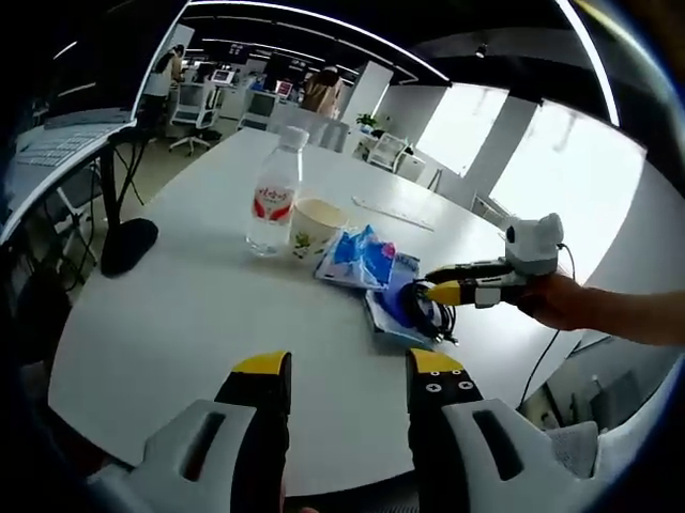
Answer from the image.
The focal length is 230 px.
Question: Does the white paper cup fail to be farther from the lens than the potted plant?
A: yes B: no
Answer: A: yes

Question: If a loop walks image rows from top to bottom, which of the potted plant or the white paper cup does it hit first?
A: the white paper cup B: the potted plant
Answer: B: the potted plant

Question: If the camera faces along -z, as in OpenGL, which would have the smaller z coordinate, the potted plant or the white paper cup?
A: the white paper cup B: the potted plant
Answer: B: the potted plant

